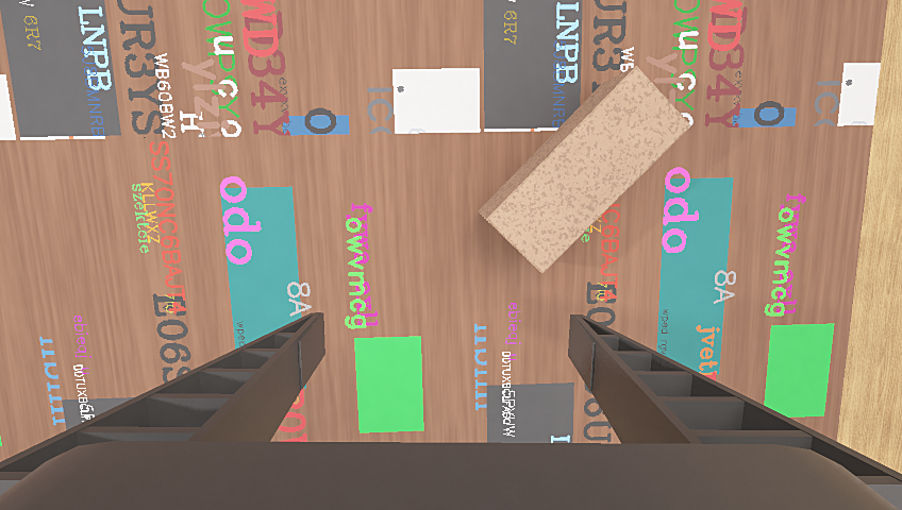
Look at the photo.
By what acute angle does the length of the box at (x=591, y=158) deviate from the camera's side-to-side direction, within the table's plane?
46°

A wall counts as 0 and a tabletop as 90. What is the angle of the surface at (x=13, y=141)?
90°

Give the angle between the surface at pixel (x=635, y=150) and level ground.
0°

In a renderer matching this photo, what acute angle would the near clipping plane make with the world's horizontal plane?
10°

